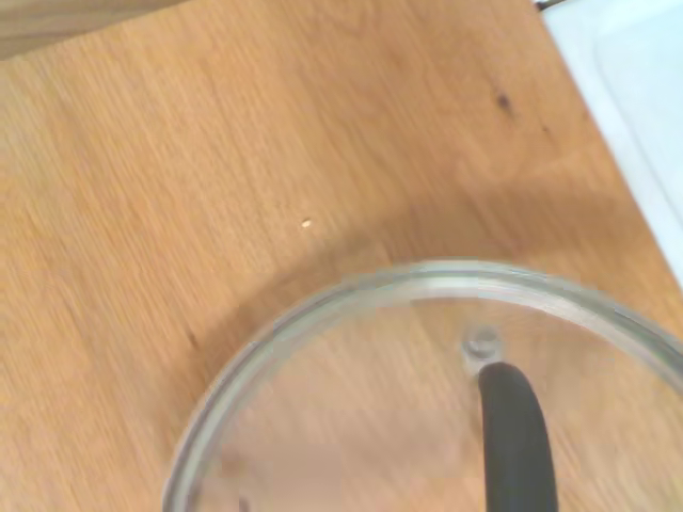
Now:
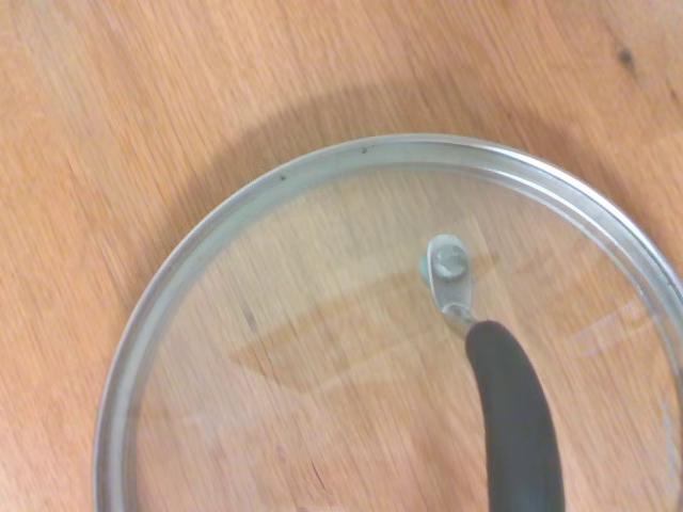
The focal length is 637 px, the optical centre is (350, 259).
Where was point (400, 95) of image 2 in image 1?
[312, 143]
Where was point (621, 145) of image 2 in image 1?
[503, 176]
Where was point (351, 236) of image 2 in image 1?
[275, 266]
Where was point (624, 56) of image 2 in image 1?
[502, 100]
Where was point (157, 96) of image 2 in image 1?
[98, 156]
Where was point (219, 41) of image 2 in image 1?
[151, 105]
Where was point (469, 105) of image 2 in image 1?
[371, 148]
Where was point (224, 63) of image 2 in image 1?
[156, 124]
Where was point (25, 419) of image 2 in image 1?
out of view
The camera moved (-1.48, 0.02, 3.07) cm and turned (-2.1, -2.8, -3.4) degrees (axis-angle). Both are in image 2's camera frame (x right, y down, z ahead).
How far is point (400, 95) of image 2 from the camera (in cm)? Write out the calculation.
Same point in image 1: (312, 143)
Lens distortion: small
Without the rotation = (312, 143) rotated by (2.1, 2.8, 3.4) degrees = (351, 118)
Disparity in x = 351 - 400 = -49 px
Pixels from centre = 351 - 350 = 1 px
Depth = (focal length × move right - pixels from centre × move ahead) / disparity = (637 × (-1.48) - 1 × 3.07) / (-49) = (-942.76 - 3.07) / (-49) = -945.83 / (-49) = 19.3 cm
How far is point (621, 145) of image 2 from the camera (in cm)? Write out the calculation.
Same point in image 1: (503, 176)
Lens distortion: small
Without the rotation = (503, 176) rotated by (2.1, 2.8, 3.4) degrees = (543, 161)
Disparity in x = 543 - 621 = -78 px
Pixels from centre = 543 - 350 = 193 px
Depth = (focal length × move right - pixels from centre × move ahead) / disparity = (637 × (-1.48) - 193 × 3.07) / (-78) = (-942.76 - 592.51) / (-78) = -1535.27 / (-78) = 19.7 cm
